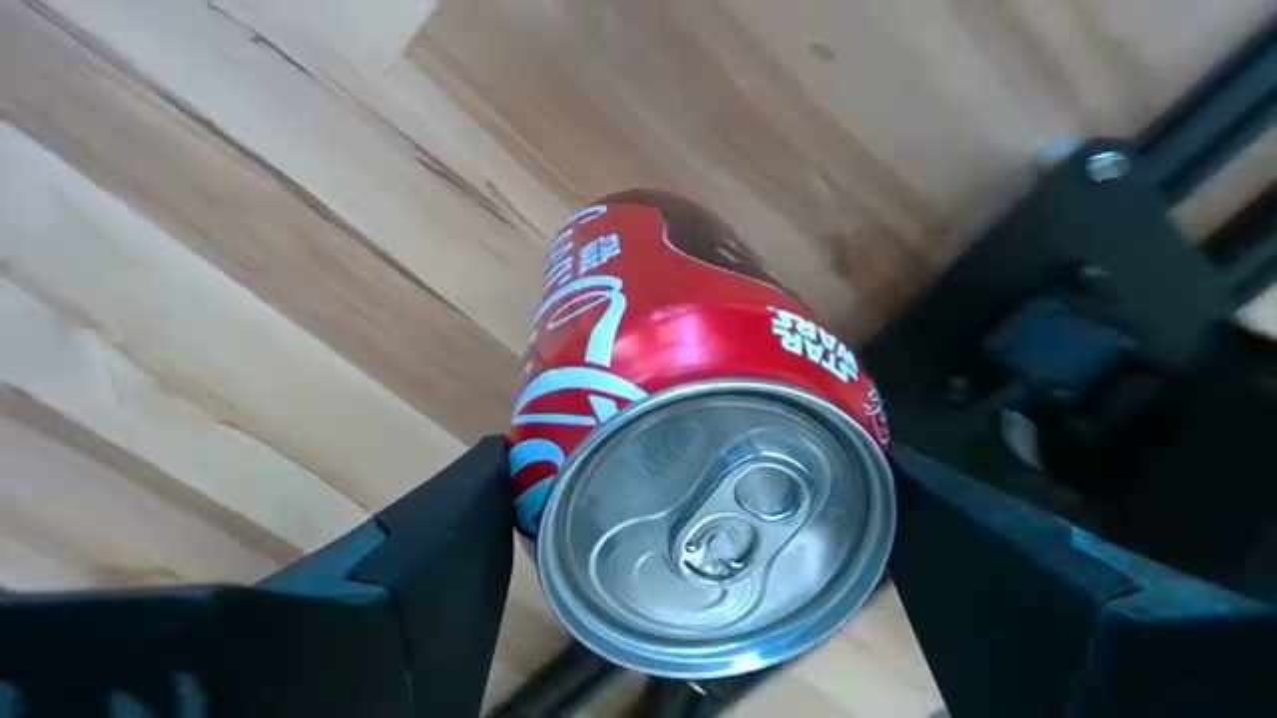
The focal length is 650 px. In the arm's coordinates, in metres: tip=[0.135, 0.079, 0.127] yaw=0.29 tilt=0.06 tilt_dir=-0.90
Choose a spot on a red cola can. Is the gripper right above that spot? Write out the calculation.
Red cola can: at (687, 479)
Spot straight below the gripper: (714, 467)
Offset right in the picture ~ -0.007 m
Offset up in the picture ~ 0.009 m
Picture right, in the arm's axes = (cos(yaw), sin(yaw)) = (cos(0.29), sin(0.29)) = (0.958, 0.286)
Picture up, in the arm's axes = (-sin(yaw), cos(yaw)) = (-0.286, 0.958)
Move = offset right * picture right + offset up * picture up = -0.007 * (0.958, 0.286) + 0.009 * (-0.286, 0.958) = (-0.009, 0.007) m
Goal = tip + move = (0.135, 0.079) + (-0.009, 0.007) = (0.126, 0.086) m
Length of the move = sqrt((-0.009)**2 + 0.007**2) = 0.011 m
Lined up (within 0.02 m)? 0.011 < 0.02, so yes
